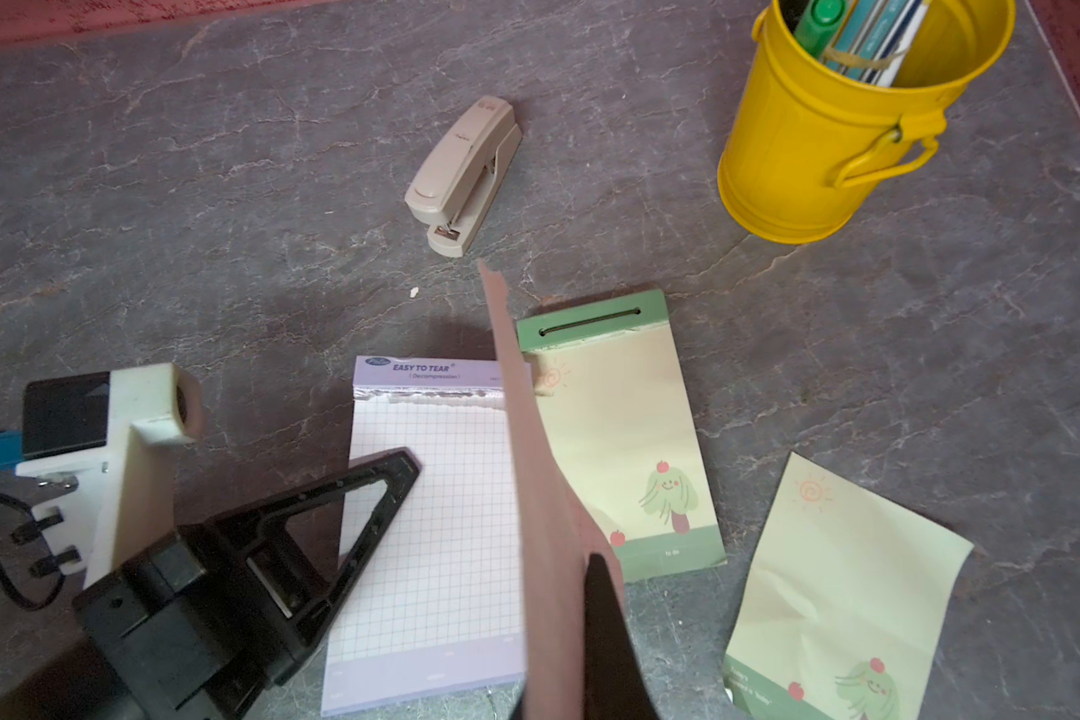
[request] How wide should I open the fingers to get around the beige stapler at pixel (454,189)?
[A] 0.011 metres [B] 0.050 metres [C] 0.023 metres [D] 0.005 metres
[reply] B
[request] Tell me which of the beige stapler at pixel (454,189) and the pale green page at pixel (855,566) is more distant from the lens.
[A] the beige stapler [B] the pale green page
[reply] A
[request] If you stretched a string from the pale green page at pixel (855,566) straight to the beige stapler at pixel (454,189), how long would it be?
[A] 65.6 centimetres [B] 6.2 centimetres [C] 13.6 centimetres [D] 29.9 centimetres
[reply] D
